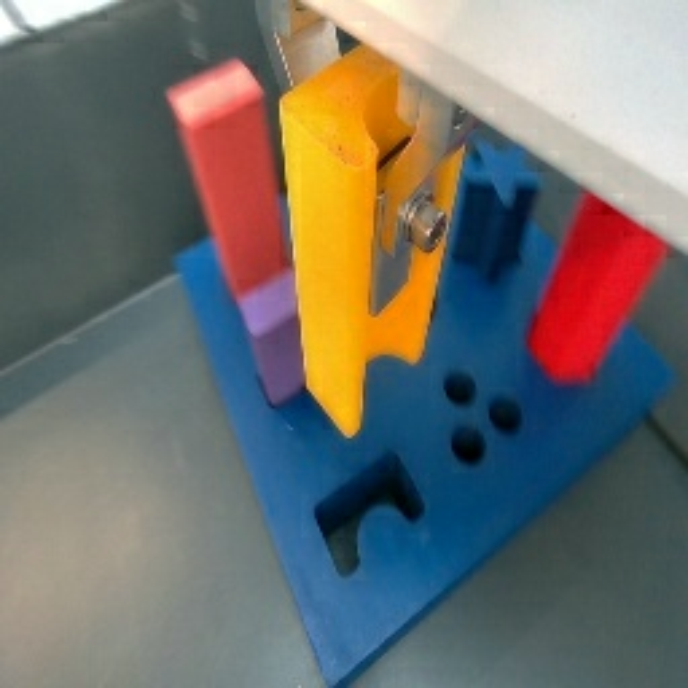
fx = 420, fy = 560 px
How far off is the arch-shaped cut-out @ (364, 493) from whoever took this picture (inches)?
Depth: 10 in.
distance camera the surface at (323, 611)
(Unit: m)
0.19 m from the camera.
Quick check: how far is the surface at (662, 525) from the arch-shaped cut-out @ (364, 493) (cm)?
Roughly 18 cm.
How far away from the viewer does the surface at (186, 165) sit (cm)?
33 cm.
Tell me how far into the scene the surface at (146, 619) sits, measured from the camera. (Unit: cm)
Roughly 24 cm from the viewpoint.
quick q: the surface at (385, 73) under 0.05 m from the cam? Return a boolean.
false
